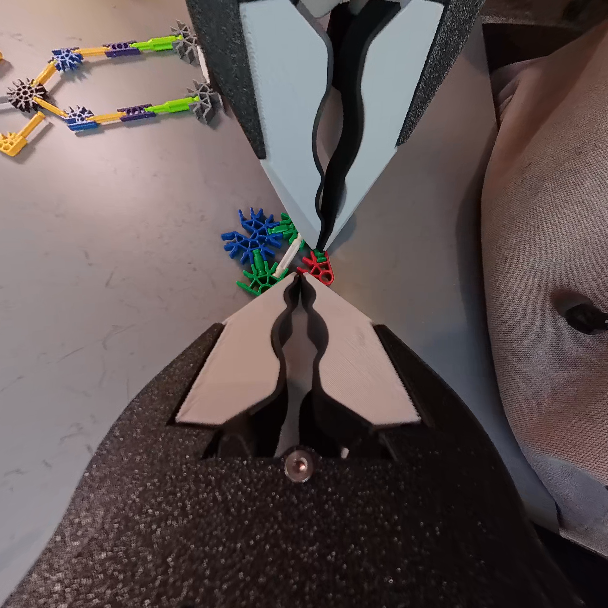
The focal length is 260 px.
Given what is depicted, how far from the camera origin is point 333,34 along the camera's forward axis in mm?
106

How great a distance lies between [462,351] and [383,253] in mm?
80

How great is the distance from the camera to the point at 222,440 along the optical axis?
0.199ft

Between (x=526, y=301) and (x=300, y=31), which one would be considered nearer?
(x=300, y=31)

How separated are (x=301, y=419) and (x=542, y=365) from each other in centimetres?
12.8

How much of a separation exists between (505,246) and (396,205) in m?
0.070

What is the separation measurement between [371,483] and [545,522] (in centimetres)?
18.1

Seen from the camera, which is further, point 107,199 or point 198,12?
point 107,199

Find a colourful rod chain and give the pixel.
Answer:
(122, 49)

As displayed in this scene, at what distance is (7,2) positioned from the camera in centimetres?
18.6

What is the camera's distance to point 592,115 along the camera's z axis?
0.116 meters

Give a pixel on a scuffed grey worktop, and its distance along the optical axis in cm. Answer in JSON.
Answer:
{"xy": [131, 230], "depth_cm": 16.3}

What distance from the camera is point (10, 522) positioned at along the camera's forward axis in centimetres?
13.0

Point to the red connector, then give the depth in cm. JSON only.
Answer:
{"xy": [318, 268], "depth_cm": 16.0}

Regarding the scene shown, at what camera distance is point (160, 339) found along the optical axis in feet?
0.499

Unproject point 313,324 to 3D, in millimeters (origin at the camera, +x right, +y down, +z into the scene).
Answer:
(4, 9, 109)

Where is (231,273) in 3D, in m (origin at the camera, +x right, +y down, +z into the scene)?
(-0.046, -0.019, 0.162)

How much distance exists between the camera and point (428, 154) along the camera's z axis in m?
0.187

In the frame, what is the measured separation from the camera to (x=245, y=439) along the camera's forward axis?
0.067 metres

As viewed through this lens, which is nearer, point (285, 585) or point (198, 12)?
point (285, 585)
